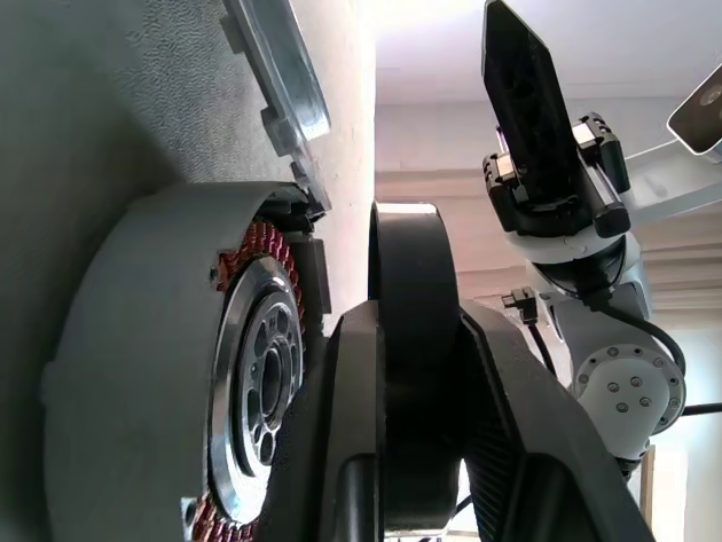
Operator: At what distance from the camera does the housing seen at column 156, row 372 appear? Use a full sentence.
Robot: Measured from the camera, the housing seen at column 156, row 372 is 0.085 m away.
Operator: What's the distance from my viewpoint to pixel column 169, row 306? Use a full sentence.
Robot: The estimated depth of pixel column 169, row 306 from the camera is 0.089 m.
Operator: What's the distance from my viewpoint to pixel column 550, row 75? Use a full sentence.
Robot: From where the picture was taken, pixel column 550, row 75 is about 0.166 m away.
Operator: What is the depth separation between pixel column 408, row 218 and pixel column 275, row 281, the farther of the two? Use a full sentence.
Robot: The depth gap between pixel column 408, row 218 and the farther pixel column 275, row 281 is 0.036 m.
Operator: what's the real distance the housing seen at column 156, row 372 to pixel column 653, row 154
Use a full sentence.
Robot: Measured in 3D, the distance from the housing seen at column 156, row 372 to pixel column 653, row 154 is 0.254 m.
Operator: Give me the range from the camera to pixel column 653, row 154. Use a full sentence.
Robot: The range from the camera to pixel column 653, row 154 is 0.231 m.
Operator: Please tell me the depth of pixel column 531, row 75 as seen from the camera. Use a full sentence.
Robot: The depth of pixel column 531, row 75 is 0.177 m.
